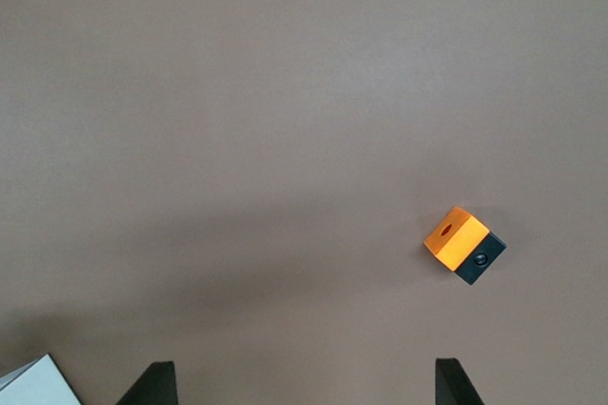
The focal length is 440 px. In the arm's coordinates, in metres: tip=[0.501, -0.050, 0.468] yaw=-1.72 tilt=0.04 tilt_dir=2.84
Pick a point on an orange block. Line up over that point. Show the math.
Orange block: at (460, 232)
Going straight down, the gripper lands at: (326, 194)
Offset right in the image ≈ 0.173 m
Offset up in the image ≈ -0.041 m
Image right, in the arm's axes = (cos(yaw), sin(yaw)) = (cos(-1.72), sin(-1.72)) = (-0.149, -0.989)
Image up, in the arm's axes = (-sin(yaw), cos(yaw)) = (0.989, -0.149)
Move = offset right · image right + offset up · image up = 0.173 · (-0.149, -0.989) + (-0.041) · (0.989, -0.149) = (-0.066, -0.165) m
Goal = tip + move = (0.501, -0.050) + (-0.066, -0.165) = (0.435, -0.215) m
Length of the move = √((-0.066)² + (-0.165)²) = 0.178 m
Lined up before the move (within 0.02 m)? 0.178 ≥ 0.02, so no
